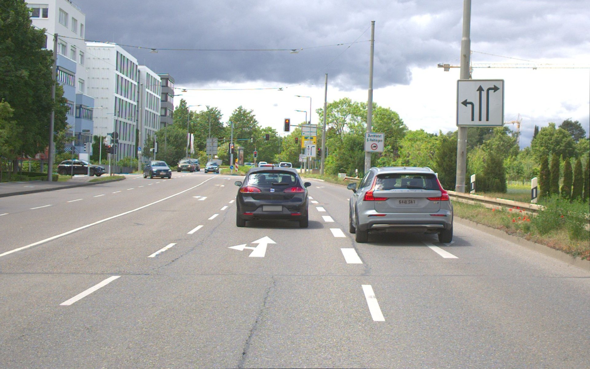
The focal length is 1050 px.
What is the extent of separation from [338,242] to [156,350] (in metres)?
12.2

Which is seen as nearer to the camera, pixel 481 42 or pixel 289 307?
pixel 289 307

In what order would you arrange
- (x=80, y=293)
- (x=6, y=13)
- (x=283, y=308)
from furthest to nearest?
1. (x=6, y=13)
2. (x=80, y=293)
3. (x=283, y=308)

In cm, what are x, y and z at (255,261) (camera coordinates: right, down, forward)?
(-58, 125, 1643)

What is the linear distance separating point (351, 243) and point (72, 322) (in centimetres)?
1061

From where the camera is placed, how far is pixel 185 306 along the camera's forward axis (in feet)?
36.8

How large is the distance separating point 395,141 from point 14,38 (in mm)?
24548

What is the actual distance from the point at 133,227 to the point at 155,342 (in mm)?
15108

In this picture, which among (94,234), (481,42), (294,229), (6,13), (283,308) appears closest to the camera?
(283,308)

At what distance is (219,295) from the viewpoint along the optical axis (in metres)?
12.2

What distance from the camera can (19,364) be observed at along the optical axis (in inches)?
314

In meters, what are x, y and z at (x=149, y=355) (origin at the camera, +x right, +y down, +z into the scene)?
(-1.14, 1.38, 8.36)

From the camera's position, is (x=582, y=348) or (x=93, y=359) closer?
(x=93, y=359)

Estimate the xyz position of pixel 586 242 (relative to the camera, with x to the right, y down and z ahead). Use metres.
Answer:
(4.76, 0.99, 17.11)

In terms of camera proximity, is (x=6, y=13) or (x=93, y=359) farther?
(x=6, y=13)

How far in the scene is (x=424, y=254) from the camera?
18.0 metres

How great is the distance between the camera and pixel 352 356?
28.0 feet

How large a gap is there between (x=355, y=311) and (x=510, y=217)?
45.3ft

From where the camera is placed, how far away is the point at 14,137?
58225 mm

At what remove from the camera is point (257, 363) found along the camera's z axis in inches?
319

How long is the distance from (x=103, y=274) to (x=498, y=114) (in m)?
21.5

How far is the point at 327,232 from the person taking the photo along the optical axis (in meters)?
23.5

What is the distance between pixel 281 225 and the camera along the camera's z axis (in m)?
26.0
